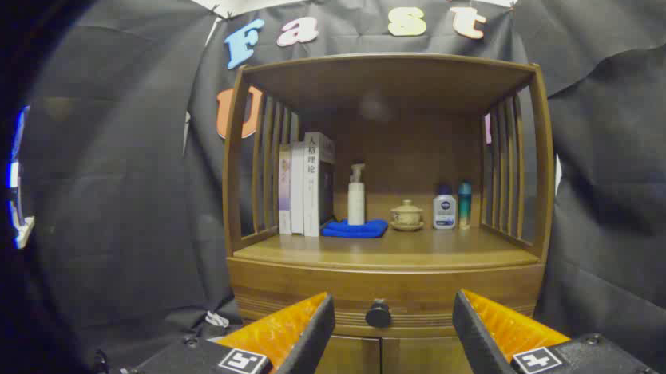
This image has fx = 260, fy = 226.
Tell me the distance between the camera and the closed drawer near column 388, row 299.
Options: 15.5 centimetres | 34.9 centimetres | 10.4 centimetres | 23.3 centimetres
34.9 centimetres
Which is at a greater distance from the camera, pixel column 403, row 8 or pixel column 310, row 94?
Options: pixel column 403, row 8 | pixel column 310, row 94
pixel column 403, row 8
At what distance from the camera does pixel column 582, row 82 appear?
Options: 52.3 centimetres | 16.8 centimetres | 29.6 centimetres
52.3 centimetres
Which is at a greater distance from the camera, pixel column 243, row 97 or pixel column 455, row 7?
Options: pixel column 243, row 97 | pixel column 455, row 7
pixel column 455, row 7
What is the depth value of pixel column 600, row 165?
Options: 49.9 centimetres | 72.1 centimetres
49.9 centimetres
